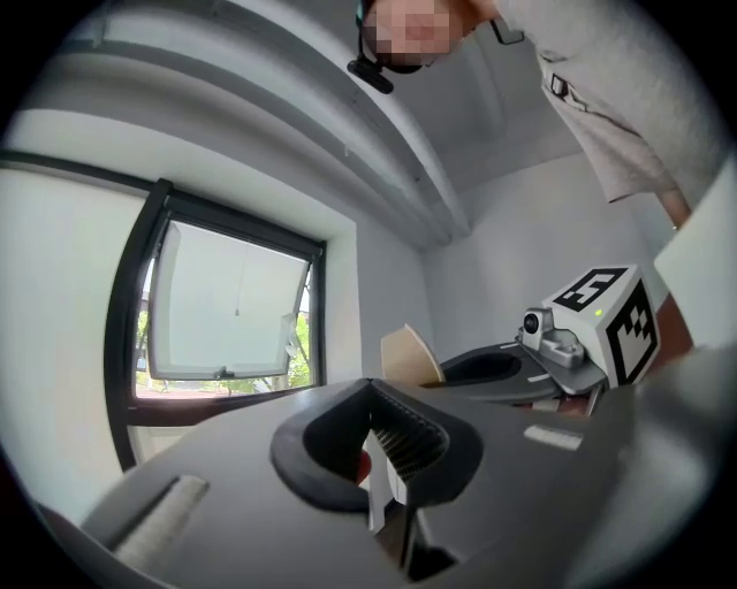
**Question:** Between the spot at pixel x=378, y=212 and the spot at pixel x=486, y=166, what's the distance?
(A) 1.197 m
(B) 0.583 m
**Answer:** (A)

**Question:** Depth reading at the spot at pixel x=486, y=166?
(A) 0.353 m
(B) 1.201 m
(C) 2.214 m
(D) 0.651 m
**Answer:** (B)

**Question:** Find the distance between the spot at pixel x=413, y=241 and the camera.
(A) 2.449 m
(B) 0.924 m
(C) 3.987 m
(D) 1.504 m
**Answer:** (D)

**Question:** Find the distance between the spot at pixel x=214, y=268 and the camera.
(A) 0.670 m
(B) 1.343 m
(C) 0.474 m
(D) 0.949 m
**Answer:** (A)

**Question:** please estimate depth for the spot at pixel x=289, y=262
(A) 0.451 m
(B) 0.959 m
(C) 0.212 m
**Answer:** (B)

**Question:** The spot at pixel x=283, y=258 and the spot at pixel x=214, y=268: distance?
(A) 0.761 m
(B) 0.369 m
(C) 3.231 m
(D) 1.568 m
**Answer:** (B)

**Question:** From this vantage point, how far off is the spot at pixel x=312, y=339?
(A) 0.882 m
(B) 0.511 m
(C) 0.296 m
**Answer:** (A)

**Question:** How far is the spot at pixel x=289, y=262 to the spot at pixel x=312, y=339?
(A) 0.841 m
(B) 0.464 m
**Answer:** (B)

